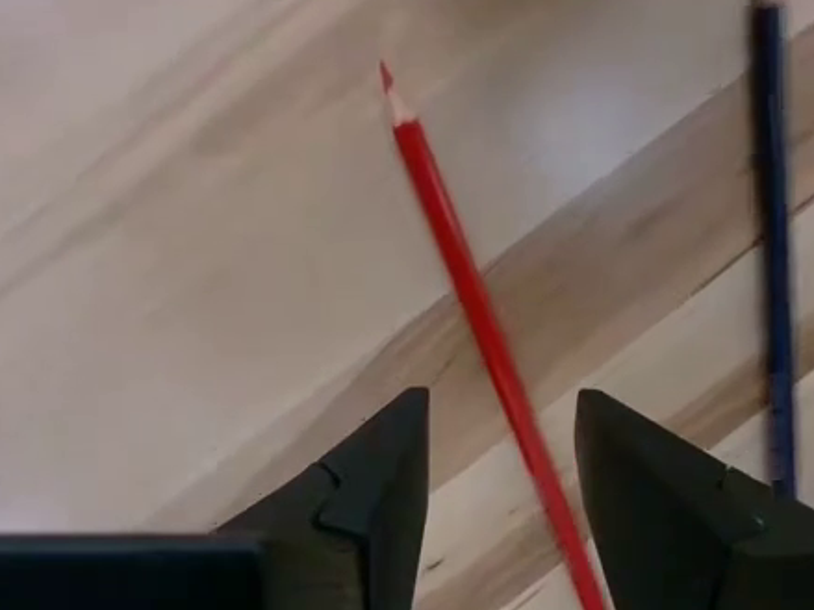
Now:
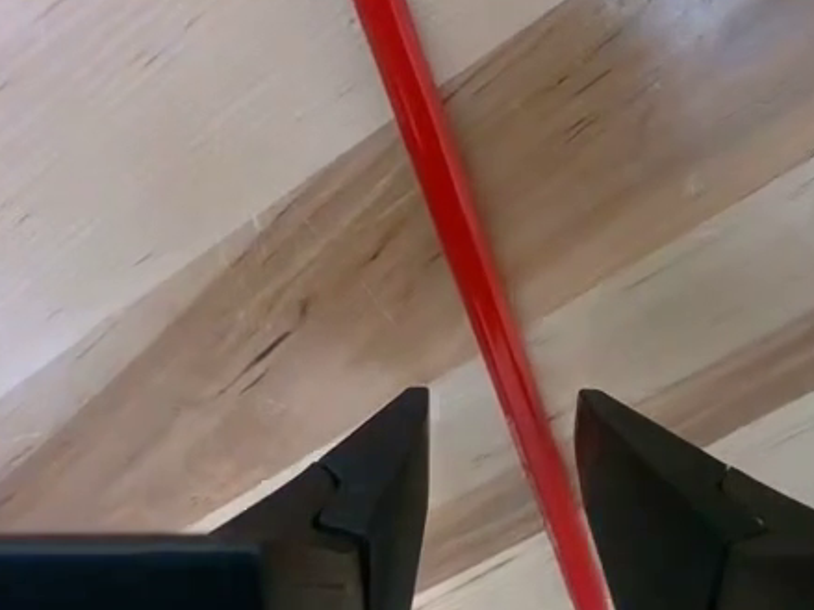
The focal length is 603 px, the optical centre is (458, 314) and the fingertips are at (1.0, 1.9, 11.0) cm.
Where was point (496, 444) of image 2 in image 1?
[523, 498]
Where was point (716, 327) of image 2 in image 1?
[654, 402]
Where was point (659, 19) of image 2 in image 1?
[595, 227]
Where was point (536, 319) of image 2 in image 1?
[541, 410]
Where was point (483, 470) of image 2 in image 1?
[516, 518]
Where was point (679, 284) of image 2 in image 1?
[627, 378]
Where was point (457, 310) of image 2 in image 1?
[492, 404]
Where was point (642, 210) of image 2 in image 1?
[599, 335]
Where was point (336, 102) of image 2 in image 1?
[417, 283]
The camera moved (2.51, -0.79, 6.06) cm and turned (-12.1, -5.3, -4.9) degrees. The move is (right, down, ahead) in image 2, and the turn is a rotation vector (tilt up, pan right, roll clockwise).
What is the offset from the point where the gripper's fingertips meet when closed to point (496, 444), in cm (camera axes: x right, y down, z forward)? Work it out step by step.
Match in image 1: (523, 498)
Lens distortion: small
Without the rotation = (523, 498) rotated by (12.1, 5.3, 4.9) degrees = (566, 374)
Disparity in x = 566 - 496 = 70 px
Pixels from centre = 566 - 458 = 108 px
Depth = (focal length * move right - pixels from centre * move ahead) / disparity = (603 * 2.51 - 108 * 6.06) / 70 = (1513.53 - 654.48) / 70 = 859.05 / 70 = 12.3 cm
Right of the camera = (x - centre x) * depth / focal length = (496 - 458) * 12.3 / 603 = 0.8 cm
Down from the camera = (y - centre y) * depth / focal length = (444 - 314) * 12.3 / 603 = 2.7 cm
Offset = (right, down, depth) - fingertips = (0.8, 2.7, 12.3) - (1.0, 1.9, 11.0) = (-0.2, 0.8, 1.3) cm
Between the fingers? maybe
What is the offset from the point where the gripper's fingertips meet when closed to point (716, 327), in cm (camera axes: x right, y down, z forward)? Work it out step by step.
Match in image 1: (654, 402)
Lens distortion: small
Without the rotation = (654, 402) rotated by (12.1, 5.3, 4.9) degrees = (712, 294)
Disparity in y = 294 - 327 = -33 px
Pixels from centre = 294 - 314 = -20 px
Depth = (focal length * move down - pixels from centre * move ahead) / disparity = (603 * (-0.79) - (-20) * 6.06) / (-33) = (-476.37 - (-121.2)) / (-33) = -355.17 / (-33) = 10.8 cm
Right of the camera = (x - centre x) * depth / focal length = (716 - 458) * 10.8 / 603 = 4.6 cm
Down from the camera = (y - centre y) * depth / focal length = (327 - 314) * 10.8 / 603 = 0.2 cm
Offset = (right, down, depth) - fingertips = (4.6, 0.2, 10.8) - (1.0, 1.9, 11.0) = (3.6, -1.7, -0.2) cm
Between the fingers? maybe
